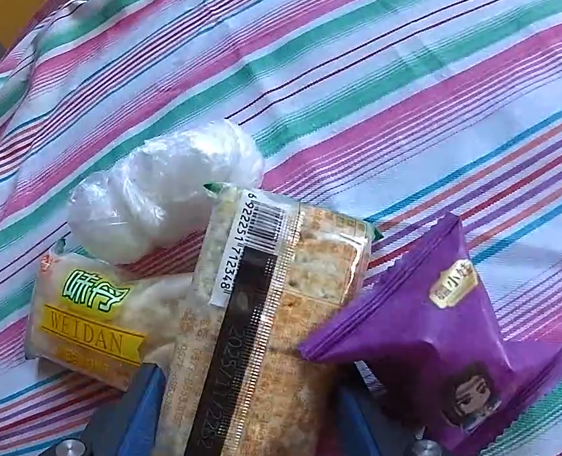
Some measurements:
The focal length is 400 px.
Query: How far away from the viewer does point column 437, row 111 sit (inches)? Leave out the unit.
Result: 6
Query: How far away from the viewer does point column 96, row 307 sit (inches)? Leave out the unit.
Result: 5
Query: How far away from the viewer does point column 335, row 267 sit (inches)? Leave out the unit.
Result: 5
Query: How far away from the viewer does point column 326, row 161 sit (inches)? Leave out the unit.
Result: 6
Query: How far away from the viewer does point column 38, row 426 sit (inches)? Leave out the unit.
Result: 6
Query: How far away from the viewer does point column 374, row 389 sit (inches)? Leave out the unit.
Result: 4
